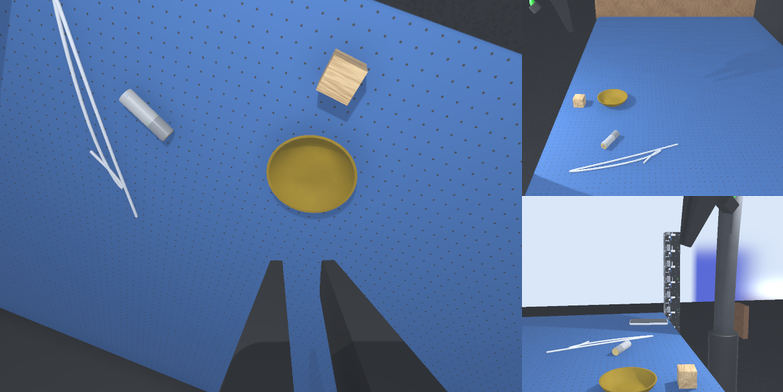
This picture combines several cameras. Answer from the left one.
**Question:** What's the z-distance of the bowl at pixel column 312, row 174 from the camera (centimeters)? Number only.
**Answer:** 38

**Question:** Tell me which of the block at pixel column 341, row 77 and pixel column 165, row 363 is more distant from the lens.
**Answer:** pixel column 165, row 363

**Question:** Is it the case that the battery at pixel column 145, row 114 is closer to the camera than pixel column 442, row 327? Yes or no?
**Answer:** Yes.

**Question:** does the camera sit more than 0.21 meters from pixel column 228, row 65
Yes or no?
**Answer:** Yes.

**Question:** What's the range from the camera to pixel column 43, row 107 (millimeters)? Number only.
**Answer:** 430

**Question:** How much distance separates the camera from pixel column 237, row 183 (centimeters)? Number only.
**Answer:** 43

